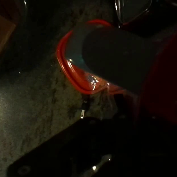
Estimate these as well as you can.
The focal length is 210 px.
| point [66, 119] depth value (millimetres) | 505 |
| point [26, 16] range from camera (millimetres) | 466 |
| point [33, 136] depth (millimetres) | 492 |
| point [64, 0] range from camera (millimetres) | 481 |
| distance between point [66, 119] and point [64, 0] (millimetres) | 281 |
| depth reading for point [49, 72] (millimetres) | 487 |
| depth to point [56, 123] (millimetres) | 501 |
